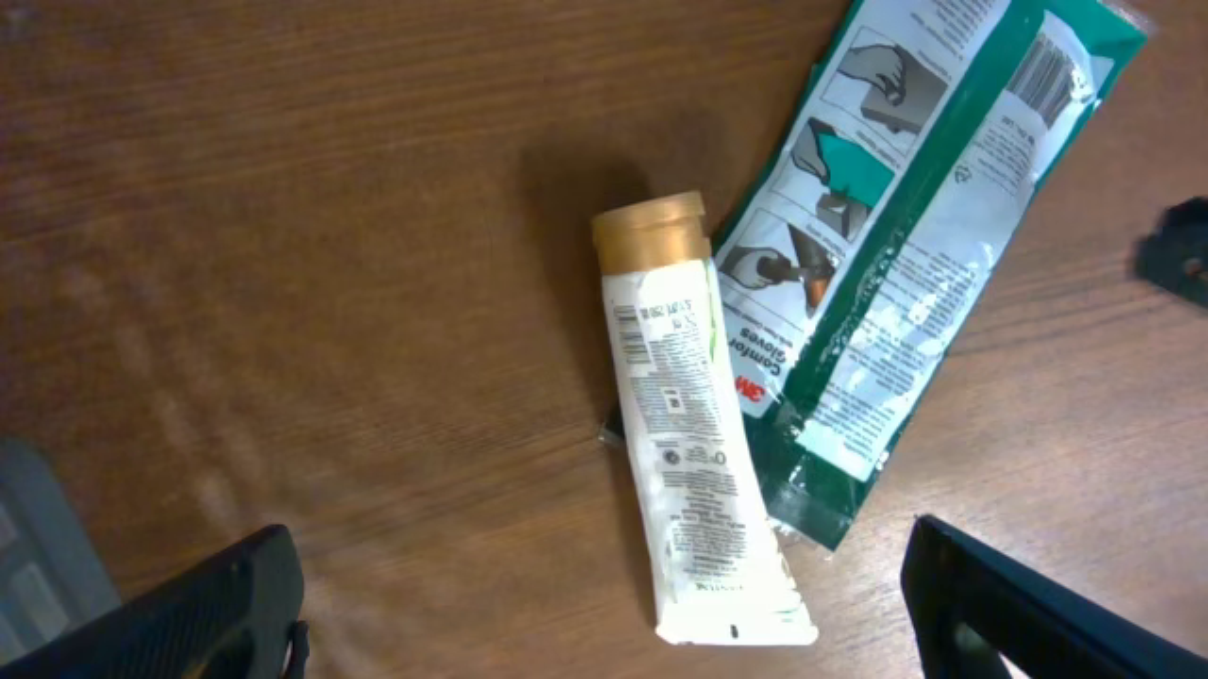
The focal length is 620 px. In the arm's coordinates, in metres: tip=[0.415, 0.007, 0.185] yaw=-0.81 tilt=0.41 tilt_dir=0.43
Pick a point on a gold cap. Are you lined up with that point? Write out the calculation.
Gold cap: pixel (648, 234)
Where the gripper would land: (545, 382)
Offset right in the picture ~ 0.037 m
Offset up in the picture ~ 0.065 m
Picture right, in the arm's axes = (cos(yaw), sin(yaw)) = (cos(-0.81), sin(-0.81)) = (0.689, -0.724)
Picture up, in the arm's axes = (-sin(yaw), cos(yaw)) = (0.724, 0.689)
Move = offset right * picture right + offset up * picture up = 0.037 * (0.689, -0.724) + 0.065 * (0.724, 0.689) = (0.073, 0.018) m
Goal = tip + move = (0.415, 0.007) + (0.073, 0.018) = (0.488, 0.025) m
Length of the move = sqrt(0.073**2 + 0.018**2) = 0.075 m
Lined up (within 0.02 m)? 0.075 >= 0.02, so no
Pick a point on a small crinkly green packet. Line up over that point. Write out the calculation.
Small crinkly green packet: pixel (963, 85)
Where the gripper would land: (545, 382)
Offset right in the picture ~ 0.195 m
Offset up in the picture ~ 0.143 m
Picture right, in the arm's axes = (cos(yaw), sin(yaw)) = (cos(-0.81), sin(-0.81)) = (0.689, -0.724)
Picture up, in the arm's axes = (-sin(yaw), cos(yaw)) = (0.724, 0.689)
Move = offset right * picture right + offset up * picture up = 0.195 * (0.689, -0.724) + 0.143 * (0.724, 0.689) = (0.238, -0.043) m
Goal = tip + move = (0.415, 0.007) + (0.238, -0.043) = (0.653, -0.036) m
Length of the move = sqrt(0.238**2 + (-0.043)**2) = 0.242 m
Already lined up (within 0.02 m)? 0.242 >= 0.02, so no
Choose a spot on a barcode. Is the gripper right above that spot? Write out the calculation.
Barcode: pixel (1042, 82)
Where the gripper would land: (545, 382)
Offset right in the picture ~ 0.238 m
Offset up in the picture ~ 0.147 m
Picture right, in the arm's axes = (cos(yaw), sin(yaw)) = (cos(-0.81), sin(-0.81)) = (0.689, -0.724)
Picture up, in the arm's axes = (-sin(yaw), cos(yaw)) = (0.724, 0.689)
Move = offset right * picture right + offset up * picture up = 0.238 * (0.689, -0.724) + 0.147 * (0.724, 0.689) = (0.270, -0.071) m
Goal = tip + move = (0.415, 0.007) + (0.270, -0.071) = (0.685, -0.064) m
Length of the move = sqrt(0.270**2 + (-0.071)**2) = 0.279 m
Lined up (within 0.02 m)? 0.279 >= 0.02, so no
